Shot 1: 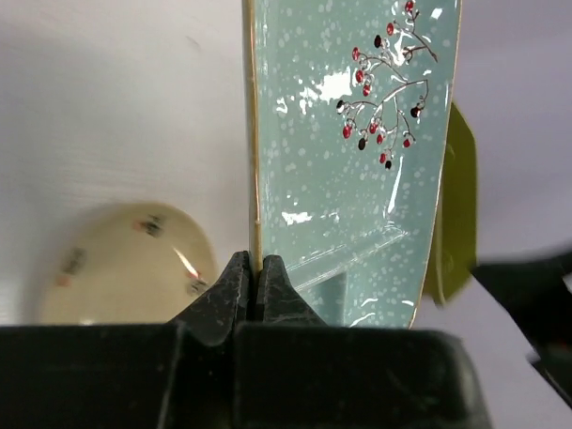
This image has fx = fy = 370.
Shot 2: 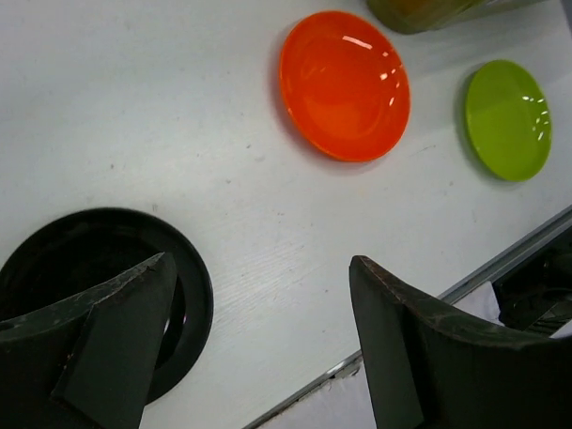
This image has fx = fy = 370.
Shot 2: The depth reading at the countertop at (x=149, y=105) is 299 mm.
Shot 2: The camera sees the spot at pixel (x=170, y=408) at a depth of 287 mm.
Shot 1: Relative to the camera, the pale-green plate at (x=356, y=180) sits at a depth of 208 mm.
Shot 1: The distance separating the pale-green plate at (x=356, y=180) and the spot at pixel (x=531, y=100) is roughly 741 mm.
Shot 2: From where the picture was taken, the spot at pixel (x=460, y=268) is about 429 mm away.
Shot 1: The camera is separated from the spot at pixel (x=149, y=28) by 294 mm.
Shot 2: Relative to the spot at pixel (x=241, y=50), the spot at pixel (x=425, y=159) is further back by 82 mm.
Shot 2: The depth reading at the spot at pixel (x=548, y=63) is 529 mm.
